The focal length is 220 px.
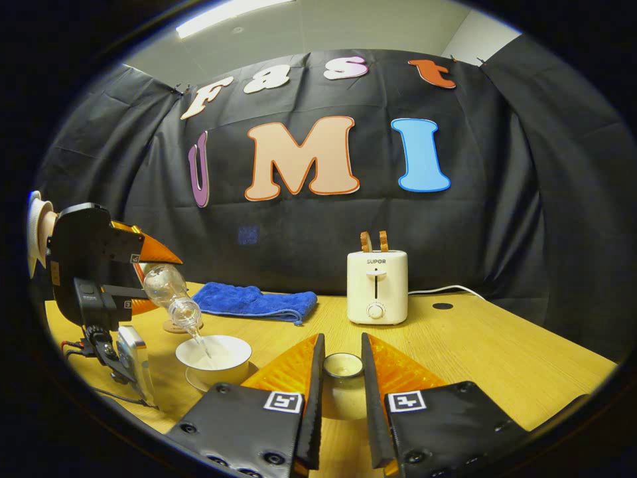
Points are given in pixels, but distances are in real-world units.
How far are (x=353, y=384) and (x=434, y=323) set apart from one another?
1.193ft

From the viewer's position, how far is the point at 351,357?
0.116 m

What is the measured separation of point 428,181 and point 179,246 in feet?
3.286

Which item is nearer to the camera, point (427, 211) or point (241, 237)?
point (427, 211)

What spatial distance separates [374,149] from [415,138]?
0.489ft

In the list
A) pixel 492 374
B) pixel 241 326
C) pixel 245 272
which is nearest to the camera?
pixel 492 374

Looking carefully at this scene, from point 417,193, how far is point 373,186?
0.138m

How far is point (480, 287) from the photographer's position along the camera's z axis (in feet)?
1.687

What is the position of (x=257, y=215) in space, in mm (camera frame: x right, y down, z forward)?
(-211, -92, 712)

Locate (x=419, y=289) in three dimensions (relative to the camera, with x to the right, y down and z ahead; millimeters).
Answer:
(314, 181, 602)

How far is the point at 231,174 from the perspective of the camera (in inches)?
28.28

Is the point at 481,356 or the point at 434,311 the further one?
the point at 434,311

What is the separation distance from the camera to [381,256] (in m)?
0.396

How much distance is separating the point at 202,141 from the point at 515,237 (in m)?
1.142

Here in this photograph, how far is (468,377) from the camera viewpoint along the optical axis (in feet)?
0.522

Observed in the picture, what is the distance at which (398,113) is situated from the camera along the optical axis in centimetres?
59.3

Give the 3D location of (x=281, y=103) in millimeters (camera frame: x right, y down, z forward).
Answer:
(-172, -616, 689)

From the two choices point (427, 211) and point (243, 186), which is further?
point (243, 186)

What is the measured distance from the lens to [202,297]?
52.0cm

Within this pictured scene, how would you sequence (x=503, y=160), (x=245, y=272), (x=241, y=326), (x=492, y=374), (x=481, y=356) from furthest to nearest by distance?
(x=245, y=272) → (x=503, y=160) → (x=241, y=326) → (x=481, y=356) → (x=492, y=374)

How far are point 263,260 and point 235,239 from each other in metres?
0.135

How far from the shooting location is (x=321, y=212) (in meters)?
0.666

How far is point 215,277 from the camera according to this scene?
783 millimetres
